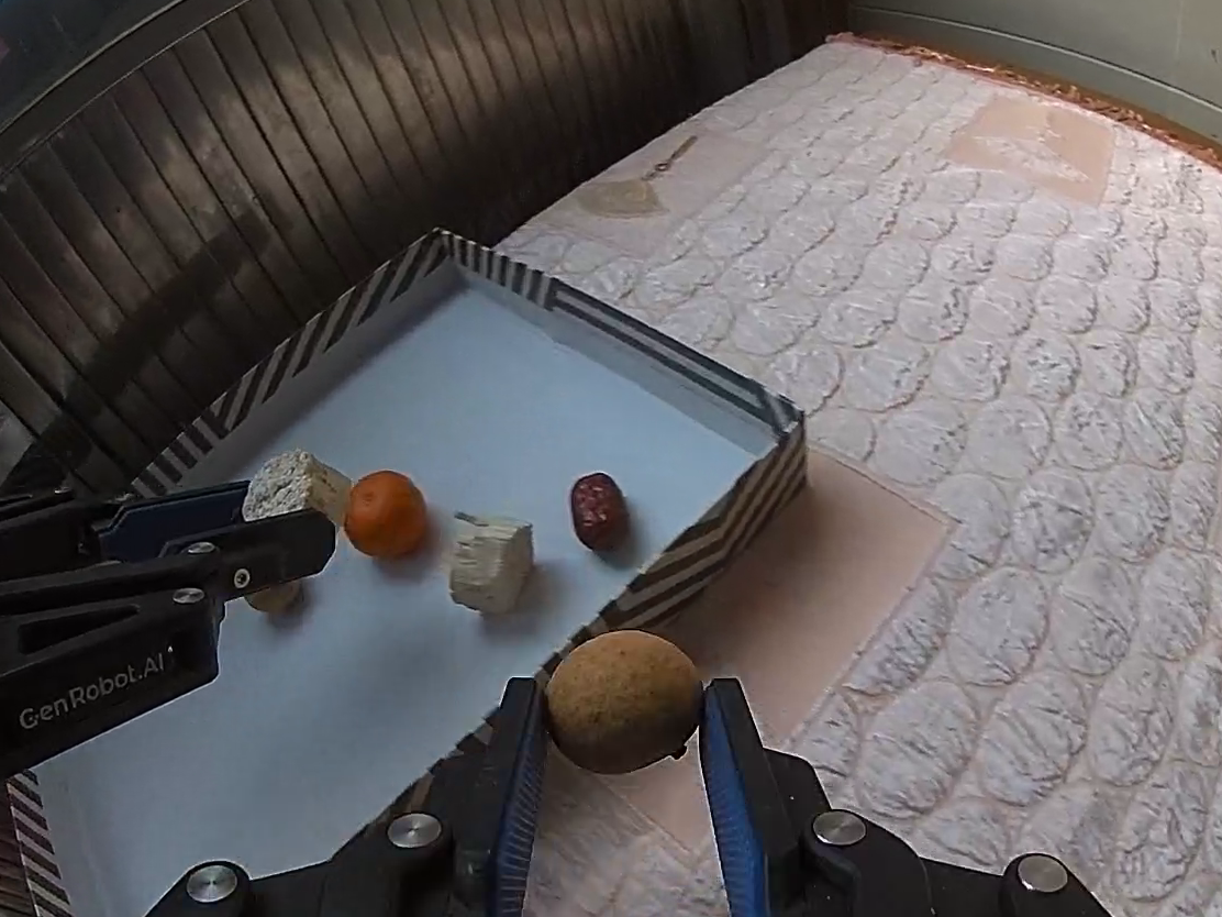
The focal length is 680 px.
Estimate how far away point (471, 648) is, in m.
0.22
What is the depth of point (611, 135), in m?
0.53
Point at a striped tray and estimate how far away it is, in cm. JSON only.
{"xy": [442, 266], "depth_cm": 32.7}
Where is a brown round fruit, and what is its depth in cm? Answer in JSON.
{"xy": [625, 698], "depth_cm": 11.1}
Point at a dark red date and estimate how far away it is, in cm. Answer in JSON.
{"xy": [595, 505], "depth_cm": 22.0}
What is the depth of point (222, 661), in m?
0.24
